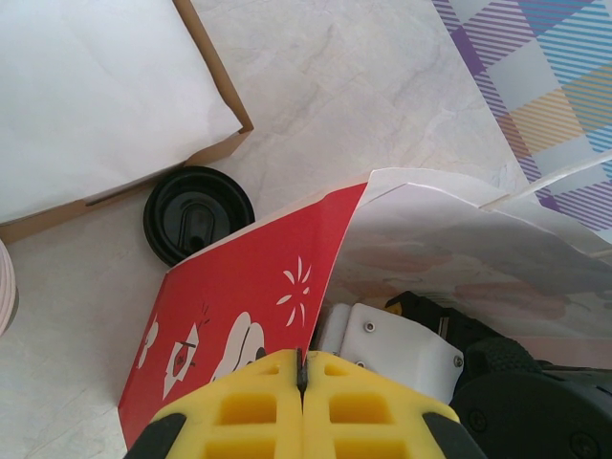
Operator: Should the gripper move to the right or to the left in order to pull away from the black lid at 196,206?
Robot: right
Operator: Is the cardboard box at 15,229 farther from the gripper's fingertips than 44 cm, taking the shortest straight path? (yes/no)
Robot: no
